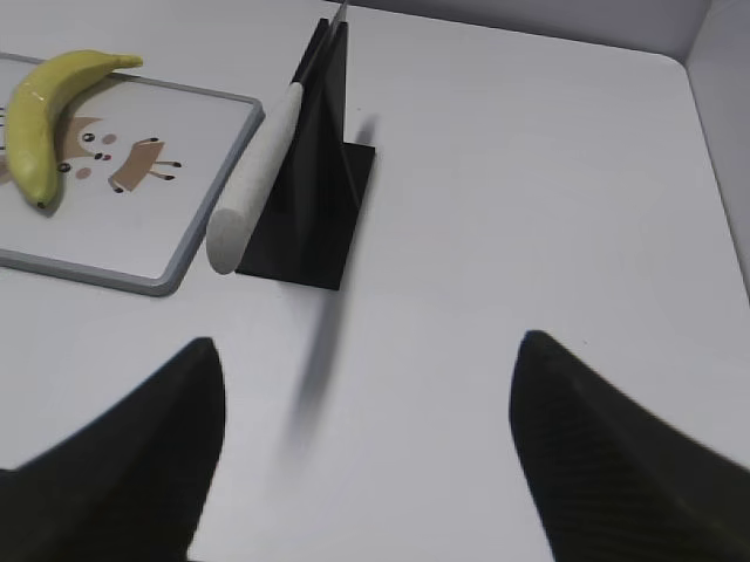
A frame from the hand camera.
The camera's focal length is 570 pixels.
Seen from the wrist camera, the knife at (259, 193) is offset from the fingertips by 5.2 cm left.
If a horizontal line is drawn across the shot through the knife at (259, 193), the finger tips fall below it.
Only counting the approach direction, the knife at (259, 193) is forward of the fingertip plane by 17.1 cm.
